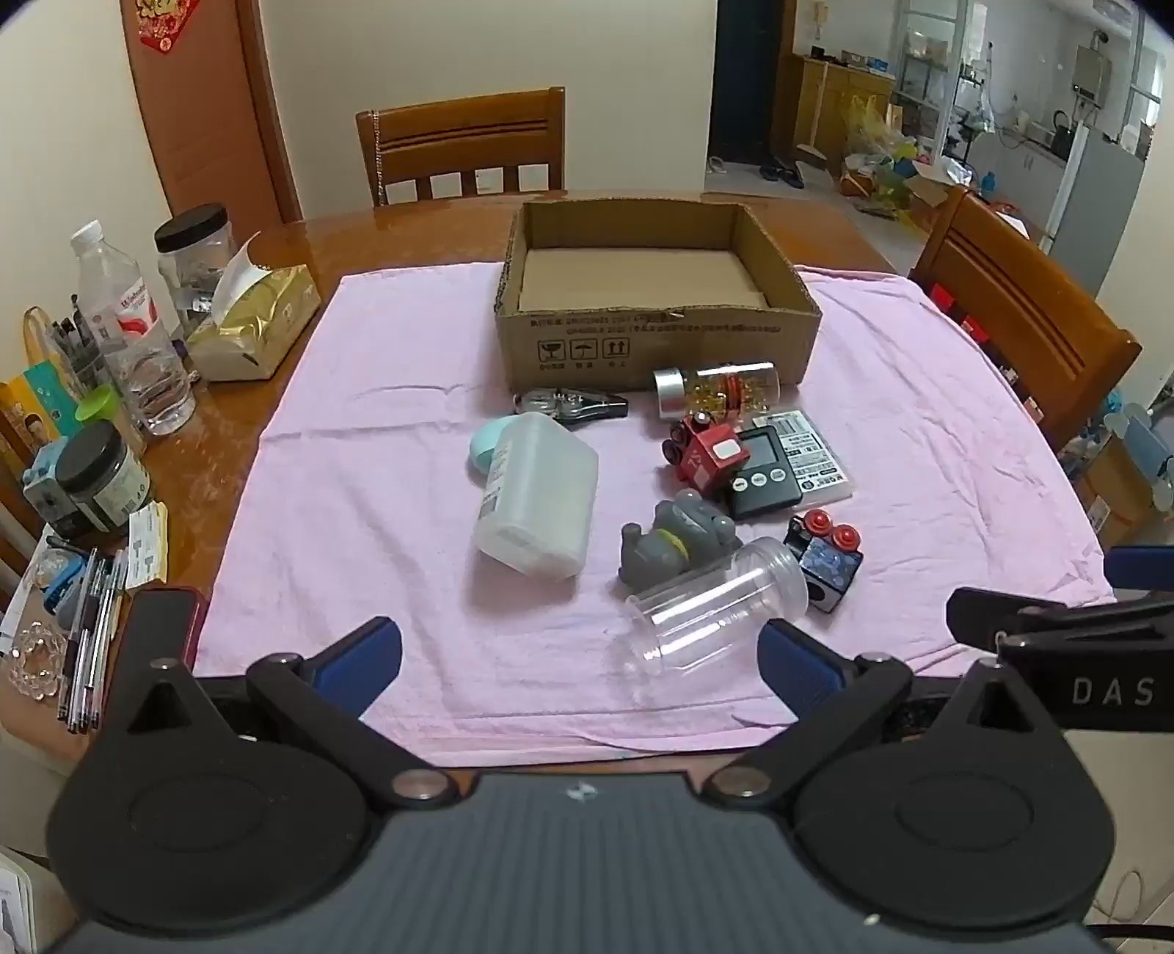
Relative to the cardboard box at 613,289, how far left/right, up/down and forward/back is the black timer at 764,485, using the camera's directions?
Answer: 3.5 inches right / 7.6 inches down / 6.1 inches back
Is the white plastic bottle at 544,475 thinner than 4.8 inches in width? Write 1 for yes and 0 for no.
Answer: 1
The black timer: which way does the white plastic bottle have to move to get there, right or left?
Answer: right
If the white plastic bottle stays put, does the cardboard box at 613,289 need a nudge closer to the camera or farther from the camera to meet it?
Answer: closer
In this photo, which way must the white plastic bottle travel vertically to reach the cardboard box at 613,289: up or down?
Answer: up
